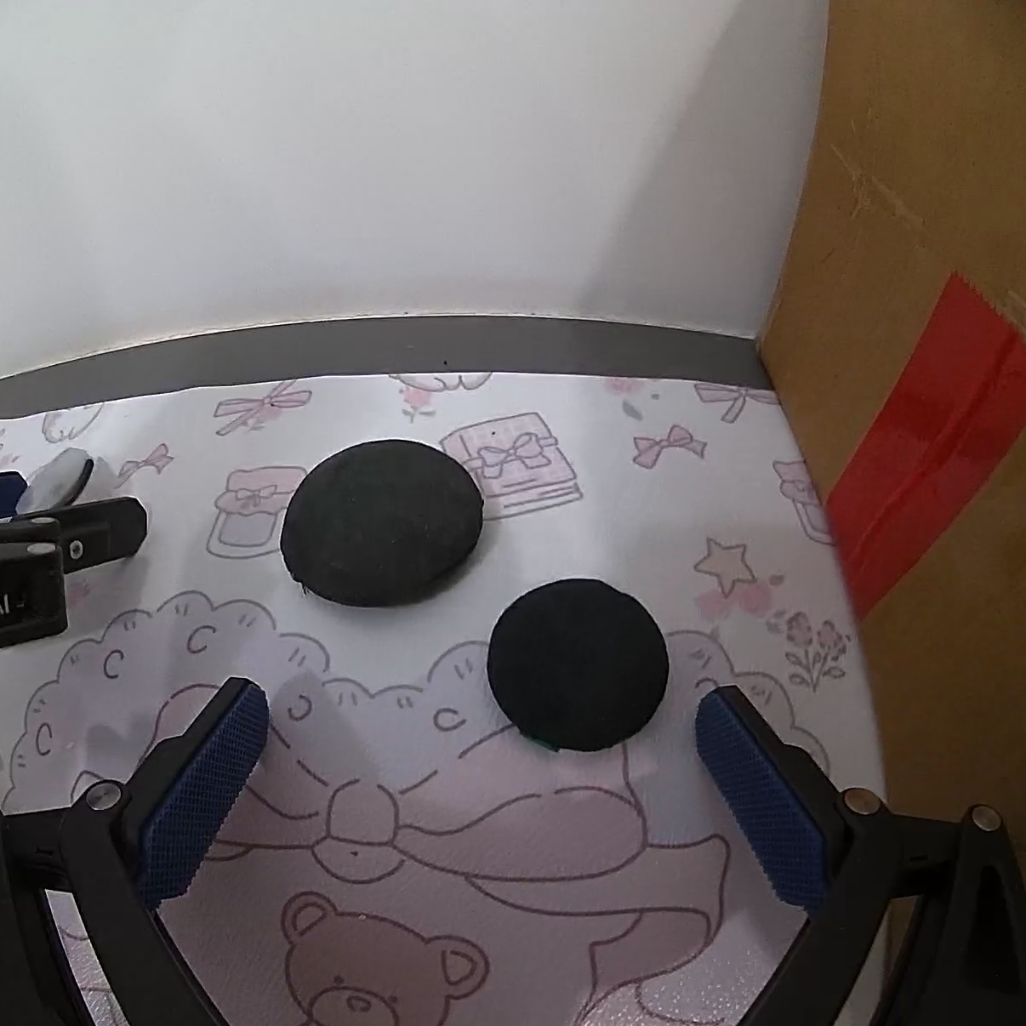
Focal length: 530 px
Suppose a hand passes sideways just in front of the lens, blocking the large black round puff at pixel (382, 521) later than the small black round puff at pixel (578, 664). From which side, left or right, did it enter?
right
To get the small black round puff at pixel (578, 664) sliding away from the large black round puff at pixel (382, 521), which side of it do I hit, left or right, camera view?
left
